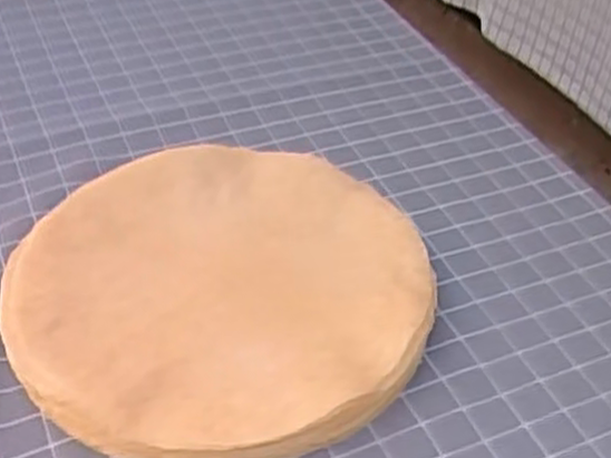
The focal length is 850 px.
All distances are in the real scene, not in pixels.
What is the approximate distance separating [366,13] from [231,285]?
622 millimetres

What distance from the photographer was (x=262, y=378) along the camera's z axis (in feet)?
2.19

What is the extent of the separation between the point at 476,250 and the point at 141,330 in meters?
0.35

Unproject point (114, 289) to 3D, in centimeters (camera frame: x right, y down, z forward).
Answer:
(-16.3, 5.2, 73.5)

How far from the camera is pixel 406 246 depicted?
2.642ft

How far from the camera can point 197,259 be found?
2.498ft

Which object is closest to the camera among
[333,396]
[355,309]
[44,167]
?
[333,396]

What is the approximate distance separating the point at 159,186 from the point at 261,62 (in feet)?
1.09

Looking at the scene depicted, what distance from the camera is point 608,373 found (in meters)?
0.73

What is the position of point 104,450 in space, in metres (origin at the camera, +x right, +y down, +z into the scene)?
(-0.155, 0.171, 0.657)

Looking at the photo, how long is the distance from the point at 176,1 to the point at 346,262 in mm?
587

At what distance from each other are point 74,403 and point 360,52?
26.01 inches

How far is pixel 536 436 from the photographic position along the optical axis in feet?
2.22

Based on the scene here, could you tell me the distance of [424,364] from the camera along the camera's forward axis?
0.72 m

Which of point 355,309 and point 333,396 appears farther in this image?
point 355,309

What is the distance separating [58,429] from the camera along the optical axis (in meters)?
0.67

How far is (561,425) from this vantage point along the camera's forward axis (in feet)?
2.25

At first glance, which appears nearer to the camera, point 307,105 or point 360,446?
point 360,446

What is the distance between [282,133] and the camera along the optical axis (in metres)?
0.98

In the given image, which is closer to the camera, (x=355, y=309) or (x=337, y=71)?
(x=355, y=309)

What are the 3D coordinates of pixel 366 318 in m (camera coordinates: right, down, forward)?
(0.053, 0.077, 0.728)

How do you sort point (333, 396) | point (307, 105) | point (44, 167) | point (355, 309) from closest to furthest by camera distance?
point (333, 396)
point (355, 309)
point (44, 167)
point (307, 105)

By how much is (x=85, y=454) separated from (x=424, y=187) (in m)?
0.46
